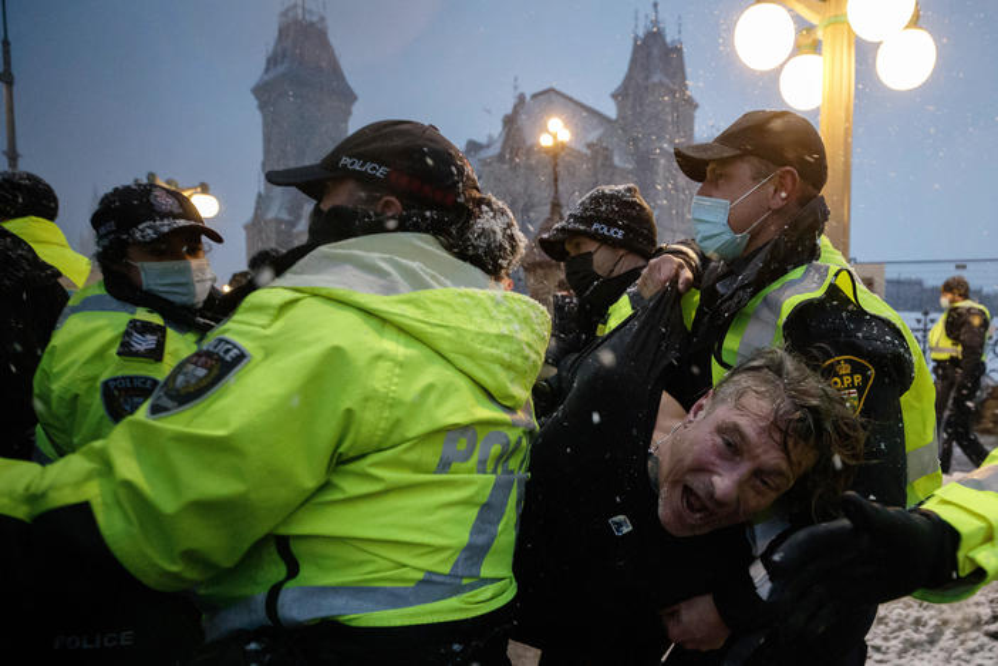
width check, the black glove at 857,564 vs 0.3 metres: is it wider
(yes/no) no
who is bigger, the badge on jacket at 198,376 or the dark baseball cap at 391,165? The dark baseball cap comes out bigger.
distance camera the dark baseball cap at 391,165 0.907 metres or so.
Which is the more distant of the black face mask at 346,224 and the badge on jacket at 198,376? The black face mask is more distant.
